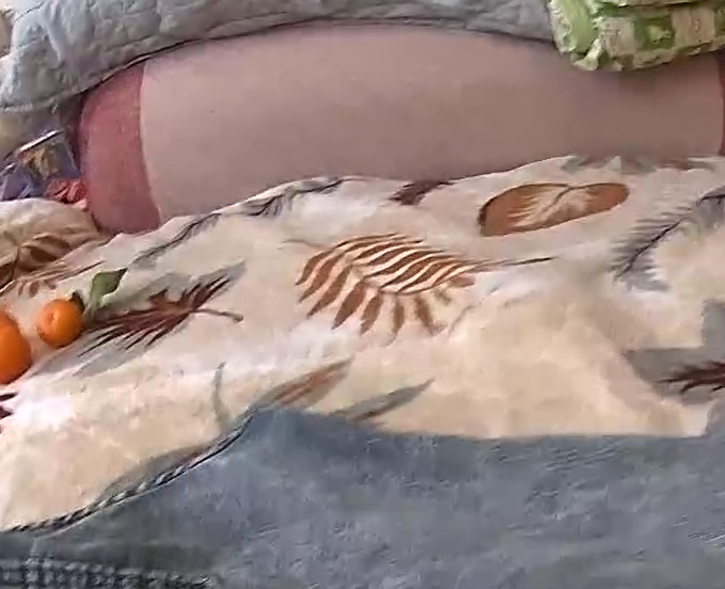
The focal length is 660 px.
Operator: So how far away from us is the spot at (410,249) in this picture (centimeters)?
Robot: 44.0 centimeters
Operator: So how far away from us is the spot at (140,11) in this picture (centimeters)?
Robot: 62.0 centimeters
Operator: So how far away from us is the spot at (277,367) in this picture (centimeters)?
Robot: 34.6 centimeters
Operator: So how far away from us is the spot at (128,579) in this picture (centimeters)?
Robot: 19.1 centimeters
Operator: So how far away from us is the spot at (379,5) in this picture (centimeters)?
Robot: 63.4 centimeters
Operator: So how far away from us is the spot at (210,213) in this picture (centimeters)?
Robot: 60.8 centimeters
Operator: What depth would a depth sensor at the camera report for the spot at (693,375) (centimeters)?
Robot: 28.6 centimeters
Operator: How far is it from the spot at (693,375) over to the spot at (379,5) (centimeters)?
Robot: 50.7 centimeters
